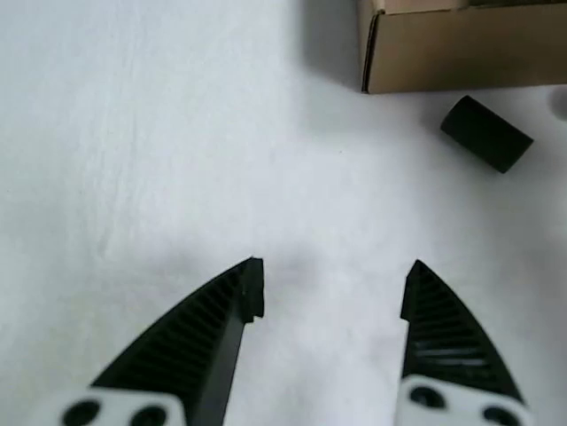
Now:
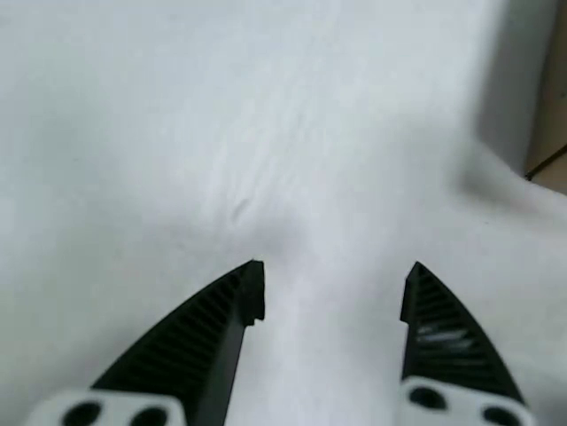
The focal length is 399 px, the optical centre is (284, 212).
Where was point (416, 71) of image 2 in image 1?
[234, 33]
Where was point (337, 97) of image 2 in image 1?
[165, 91]
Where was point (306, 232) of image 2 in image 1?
[175, 234]
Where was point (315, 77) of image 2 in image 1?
[139, 81]
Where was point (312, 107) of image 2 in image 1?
[144, 111]
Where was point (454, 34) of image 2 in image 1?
out of view
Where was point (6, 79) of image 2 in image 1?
out of view
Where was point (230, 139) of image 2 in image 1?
[75, 176]
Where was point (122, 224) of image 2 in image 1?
out of view
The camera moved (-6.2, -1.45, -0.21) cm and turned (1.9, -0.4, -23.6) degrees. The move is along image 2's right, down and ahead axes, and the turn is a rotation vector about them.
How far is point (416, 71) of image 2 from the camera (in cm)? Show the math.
In image 1: (234, 33)
Lens distortion: small
With the camera's turn undone = (234, 33) rotated by (-1.9, 0.4, 23.6) degrees = (309, 44)
Shift in x = 309 - 416 = -107 px
Pixels from centre = 309 - 284 = 25 px
Depth = (focal length * move right - pixels from centre * move ahead) / shift = (399 * (-6.2) - 25 * (-0.21)) / (-107) = (-2473.8 - (-5.25)) / (-107) = -2468.55 / (-107) = 23.1 cm
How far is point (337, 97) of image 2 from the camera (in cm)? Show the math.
In image 1: (165, 91)
Lens distortion: small
With the camera's turn undone = (165, 91) rotated by (-1.9, 0.4, 23.6) degrees = (224, 69)
Shift in x = 224 - 337 = -113 px
Pixels from centre = 224 - 284 = -60 px
Depth = (focal length * move right - pixels from centre * move ahead) / shift = (399 * (-6.2) - (-60) * (-0.21)) / (-113) = (-2473.8 - 12.6) / (-113) = -2486.4 / (-113) = 22.0 cm
